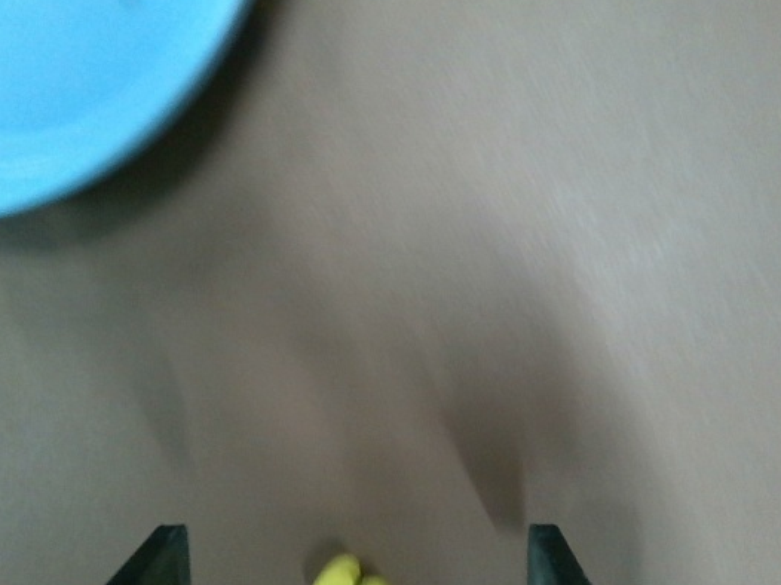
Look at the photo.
Query: Forward gap along the tool axis between gripper tips and the round shallow blue plate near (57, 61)?
Result: 0.014 m
Query: sideways move needed to align with the round shallow blue plate?
Result: 0.089 m left
